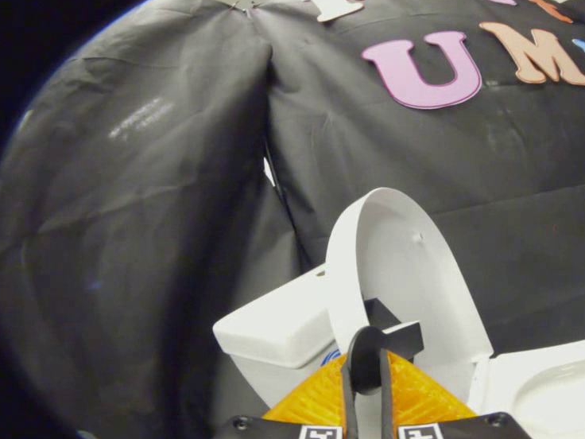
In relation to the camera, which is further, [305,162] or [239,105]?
[305,162]

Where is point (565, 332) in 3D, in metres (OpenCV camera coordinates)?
(0.785, 0.370, 0.372)

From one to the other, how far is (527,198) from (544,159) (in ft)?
0.462

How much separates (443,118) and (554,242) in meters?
0.476

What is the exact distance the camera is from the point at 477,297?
1.666 feet

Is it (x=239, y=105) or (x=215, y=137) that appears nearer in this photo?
(x=215, y=137)

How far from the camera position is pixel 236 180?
55.4 cm

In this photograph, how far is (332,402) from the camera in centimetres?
7.7

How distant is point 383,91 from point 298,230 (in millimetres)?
474

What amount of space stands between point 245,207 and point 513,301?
72.4cm

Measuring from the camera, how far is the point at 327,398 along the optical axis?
0.080m

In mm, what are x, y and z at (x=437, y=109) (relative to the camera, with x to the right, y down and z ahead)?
(328, -334, 525)

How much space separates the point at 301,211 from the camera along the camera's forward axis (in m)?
0.662

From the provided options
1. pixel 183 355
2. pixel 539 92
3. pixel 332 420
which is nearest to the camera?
pixel 332 420

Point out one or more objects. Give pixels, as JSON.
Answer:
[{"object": "bowl", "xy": [579, 390]}, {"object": "white toilet lid", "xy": [408, 259]}, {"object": "white tank", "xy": [280, 326]}]

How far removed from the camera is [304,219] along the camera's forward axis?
660 millimetres

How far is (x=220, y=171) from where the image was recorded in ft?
1.691

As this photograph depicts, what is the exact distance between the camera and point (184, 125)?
18.16 inches
